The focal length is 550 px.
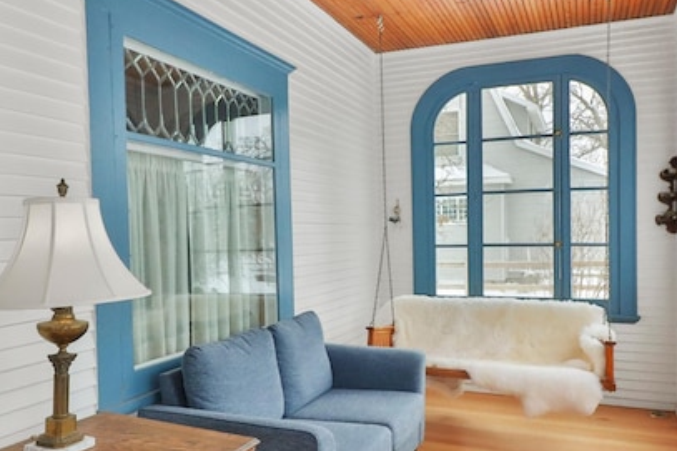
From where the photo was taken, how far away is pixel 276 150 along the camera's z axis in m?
3.47

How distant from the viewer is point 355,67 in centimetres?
465

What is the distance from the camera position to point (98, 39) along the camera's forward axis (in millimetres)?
2303

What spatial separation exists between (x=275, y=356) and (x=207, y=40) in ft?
5.39

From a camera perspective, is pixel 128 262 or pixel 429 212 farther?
pixel 429 212

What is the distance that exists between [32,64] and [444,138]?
11.1 feet

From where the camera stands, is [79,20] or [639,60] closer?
[79,20]

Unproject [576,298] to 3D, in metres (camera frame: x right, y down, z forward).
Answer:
(1.91, 0.59, 4.26)

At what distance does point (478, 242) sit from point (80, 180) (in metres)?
3.23

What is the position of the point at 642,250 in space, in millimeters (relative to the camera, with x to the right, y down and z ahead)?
(2340, 192, 4056)

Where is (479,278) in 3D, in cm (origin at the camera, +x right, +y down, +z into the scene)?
(121, 45, 459)

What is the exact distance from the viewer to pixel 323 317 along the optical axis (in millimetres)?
3995

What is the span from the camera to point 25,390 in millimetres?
1997

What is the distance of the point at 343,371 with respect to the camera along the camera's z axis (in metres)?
3.28

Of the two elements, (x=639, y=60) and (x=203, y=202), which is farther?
(x=639, y=60)

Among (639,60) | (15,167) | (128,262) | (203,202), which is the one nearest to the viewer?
(15,167)

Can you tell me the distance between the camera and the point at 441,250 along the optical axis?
4773mm

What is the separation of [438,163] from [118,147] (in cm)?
303

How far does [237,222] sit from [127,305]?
90cm

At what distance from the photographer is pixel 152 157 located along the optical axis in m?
2.59

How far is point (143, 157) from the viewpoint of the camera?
2.55 metres

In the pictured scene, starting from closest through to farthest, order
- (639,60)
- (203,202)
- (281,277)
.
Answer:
(203,202) < (281,277) < (639,60)

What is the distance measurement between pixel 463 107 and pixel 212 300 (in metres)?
2.87
